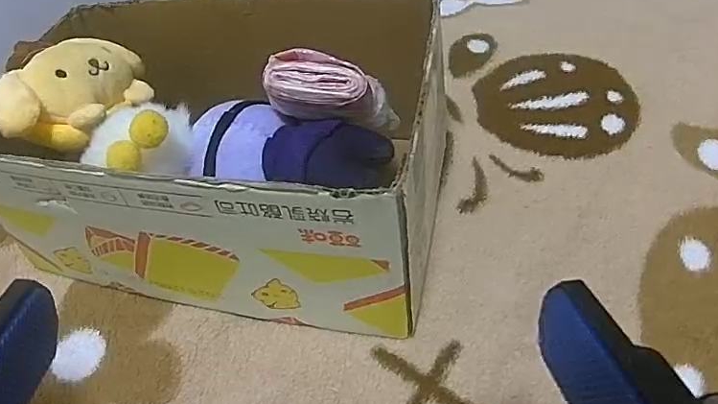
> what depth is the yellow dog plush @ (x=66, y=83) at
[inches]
Maybe 11.5in.
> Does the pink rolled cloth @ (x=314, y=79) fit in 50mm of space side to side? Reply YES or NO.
YES
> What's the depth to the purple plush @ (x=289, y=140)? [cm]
Estimated at 24.9cm.
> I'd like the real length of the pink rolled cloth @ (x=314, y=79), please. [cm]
5.4cm end to end.
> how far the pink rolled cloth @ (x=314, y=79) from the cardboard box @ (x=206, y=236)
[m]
Approximately 0.083m.
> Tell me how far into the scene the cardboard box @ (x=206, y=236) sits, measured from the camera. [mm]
253mm.
